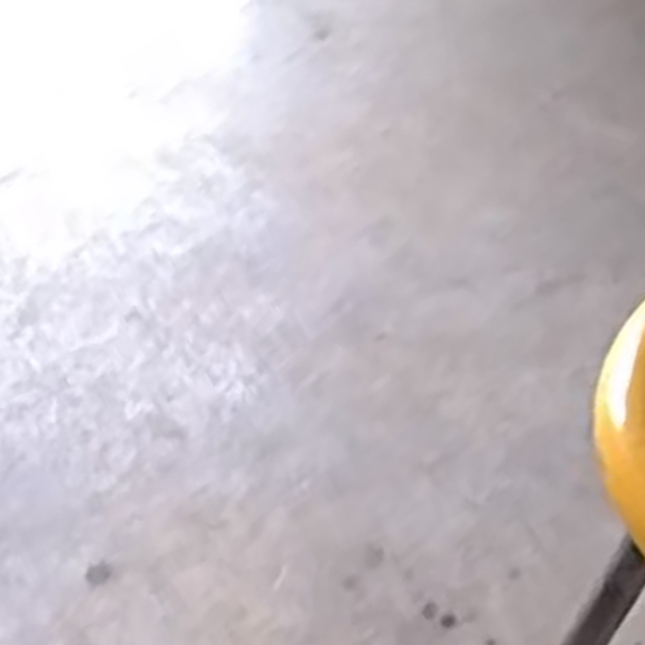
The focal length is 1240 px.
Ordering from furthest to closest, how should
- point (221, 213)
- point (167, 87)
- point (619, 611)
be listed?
1. point (167, 87)
2. point (221, 213)
3. point (619, 611)

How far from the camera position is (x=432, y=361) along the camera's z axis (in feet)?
3.509

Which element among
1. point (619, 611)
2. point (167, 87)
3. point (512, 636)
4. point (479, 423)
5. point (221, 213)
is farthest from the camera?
point (167, 87)

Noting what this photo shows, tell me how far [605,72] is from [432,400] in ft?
1.875

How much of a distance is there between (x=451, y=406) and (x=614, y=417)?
1.324 feet

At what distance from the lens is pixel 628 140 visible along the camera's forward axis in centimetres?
130.2

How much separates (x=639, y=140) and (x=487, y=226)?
20.7cm

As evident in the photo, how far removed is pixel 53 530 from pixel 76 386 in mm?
156

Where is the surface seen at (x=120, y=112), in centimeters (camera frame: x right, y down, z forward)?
(-21.5, -22.2, 135.0)

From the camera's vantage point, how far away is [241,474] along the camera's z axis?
98.4cm

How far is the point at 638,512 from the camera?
606mm

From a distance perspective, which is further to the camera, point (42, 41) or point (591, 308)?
point (42, 41)

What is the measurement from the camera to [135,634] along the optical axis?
881 mm

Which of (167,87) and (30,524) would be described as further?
(167,87)

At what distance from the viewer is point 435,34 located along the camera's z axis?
1.540m

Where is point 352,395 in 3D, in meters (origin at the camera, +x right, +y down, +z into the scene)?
(0.025, 0.062, 1.046)

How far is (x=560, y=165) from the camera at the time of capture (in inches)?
50.83

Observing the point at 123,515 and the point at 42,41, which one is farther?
the point at 42,41

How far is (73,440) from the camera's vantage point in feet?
3.315

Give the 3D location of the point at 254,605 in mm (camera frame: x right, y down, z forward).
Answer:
(-50, 206, 895)

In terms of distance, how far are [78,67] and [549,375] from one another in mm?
664

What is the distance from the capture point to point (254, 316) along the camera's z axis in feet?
3.673

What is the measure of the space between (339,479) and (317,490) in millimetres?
20
